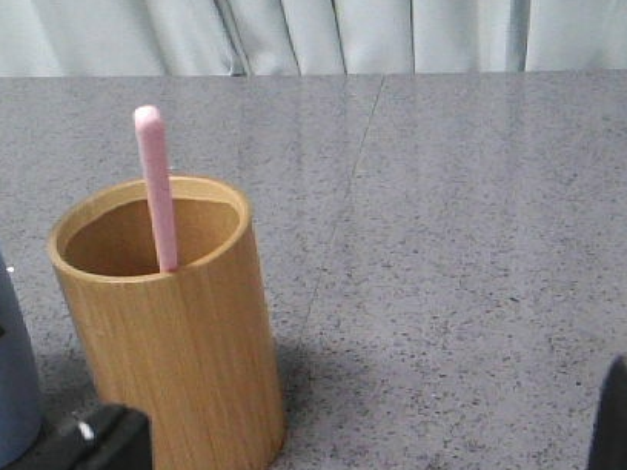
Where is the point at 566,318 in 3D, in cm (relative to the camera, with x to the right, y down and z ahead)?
(14.6, 4.8, 43.1)

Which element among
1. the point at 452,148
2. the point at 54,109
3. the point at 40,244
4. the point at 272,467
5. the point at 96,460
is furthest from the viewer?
the point at 54,109

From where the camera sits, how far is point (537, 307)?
44.1 centimetres

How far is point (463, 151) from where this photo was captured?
61.5 centimetres

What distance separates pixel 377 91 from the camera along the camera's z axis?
733mm

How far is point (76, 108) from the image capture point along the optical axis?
76.9 cm

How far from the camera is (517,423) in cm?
37.1

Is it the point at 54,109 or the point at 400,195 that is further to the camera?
the point at 54,109

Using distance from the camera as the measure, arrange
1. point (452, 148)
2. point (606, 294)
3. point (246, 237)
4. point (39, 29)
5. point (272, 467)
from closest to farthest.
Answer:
point (246, 237)
point (272, 467)
point (606, 294)
point (452, 148)
point (39, 29)

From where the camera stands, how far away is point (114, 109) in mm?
756

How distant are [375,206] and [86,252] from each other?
0.27 meters

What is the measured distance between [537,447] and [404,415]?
0.218 ft

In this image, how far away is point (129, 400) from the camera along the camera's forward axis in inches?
12.65

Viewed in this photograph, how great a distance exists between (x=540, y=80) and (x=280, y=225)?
32.4 centimetres

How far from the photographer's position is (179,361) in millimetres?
306

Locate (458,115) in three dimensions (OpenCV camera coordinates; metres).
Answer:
(0.129, -0.106, 0.670)

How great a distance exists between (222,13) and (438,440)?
534 millimetres

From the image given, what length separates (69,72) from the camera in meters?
0.85

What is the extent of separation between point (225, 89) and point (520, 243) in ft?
1.27

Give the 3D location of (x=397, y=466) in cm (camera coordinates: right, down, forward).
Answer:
(4.0, 11.0, 35.8)

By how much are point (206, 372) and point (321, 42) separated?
517 millimetres

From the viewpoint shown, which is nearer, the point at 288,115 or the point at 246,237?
the point at 246,237

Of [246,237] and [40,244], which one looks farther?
[40,244]
